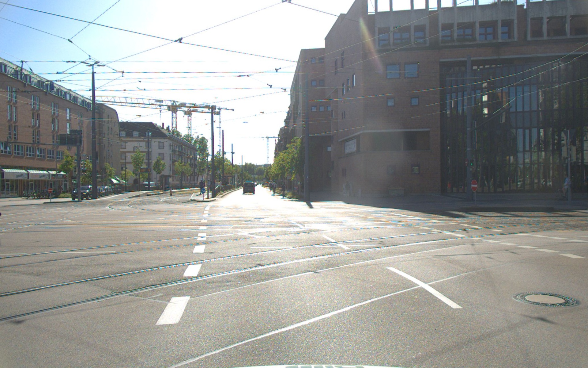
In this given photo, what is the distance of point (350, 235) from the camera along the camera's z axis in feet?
48.1

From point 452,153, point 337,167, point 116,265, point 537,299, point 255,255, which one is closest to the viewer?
point 537,299

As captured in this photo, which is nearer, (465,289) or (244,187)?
(465,289)

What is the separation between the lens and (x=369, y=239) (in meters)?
13.7

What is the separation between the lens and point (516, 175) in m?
46.3

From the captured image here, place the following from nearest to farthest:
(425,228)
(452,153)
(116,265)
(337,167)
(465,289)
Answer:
(465,289)
(116,265)
(425,228)
(452,153)
(337,167)

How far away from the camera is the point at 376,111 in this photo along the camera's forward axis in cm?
5086

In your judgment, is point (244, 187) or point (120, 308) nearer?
point (120, 308)

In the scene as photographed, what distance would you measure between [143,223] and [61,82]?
6.27 metres

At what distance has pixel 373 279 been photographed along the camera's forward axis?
775 cm

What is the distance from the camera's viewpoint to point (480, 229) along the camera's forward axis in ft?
51.4

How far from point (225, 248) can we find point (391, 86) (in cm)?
4137

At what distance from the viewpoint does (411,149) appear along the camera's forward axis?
62.2 metres

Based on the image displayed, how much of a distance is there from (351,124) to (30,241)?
44.4 metres

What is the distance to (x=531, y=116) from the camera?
151ft

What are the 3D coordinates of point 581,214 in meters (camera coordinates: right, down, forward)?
(11.77, 1.34, 20.62)

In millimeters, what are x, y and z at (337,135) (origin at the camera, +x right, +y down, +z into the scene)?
(5213, -5811, 65853)

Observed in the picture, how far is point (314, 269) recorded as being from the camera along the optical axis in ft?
29.6

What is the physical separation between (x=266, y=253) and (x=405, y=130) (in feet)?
136

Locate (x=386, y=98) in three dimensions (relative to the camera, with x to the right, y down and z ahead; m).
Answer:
(8.95, -8.08, 50.70)

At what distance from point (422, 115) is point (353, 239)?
38.6m

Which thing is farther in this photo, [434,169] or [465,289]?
[434,169]

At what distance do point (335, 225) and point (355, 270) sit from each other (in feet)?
30.4
